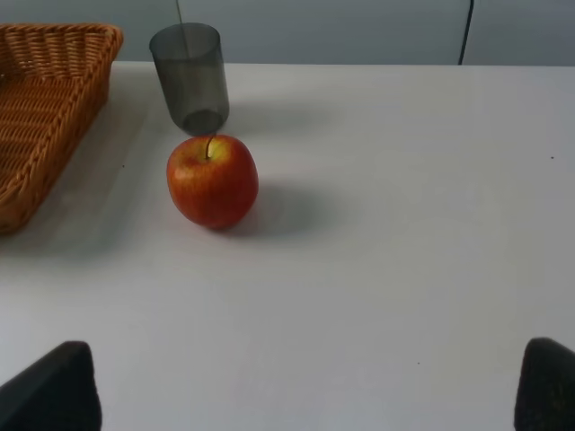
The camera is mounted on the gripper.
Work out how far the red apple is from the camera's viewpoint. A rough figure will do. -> About 45cm from the camera.
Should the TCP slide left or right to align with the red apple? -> Left, judging by the image.
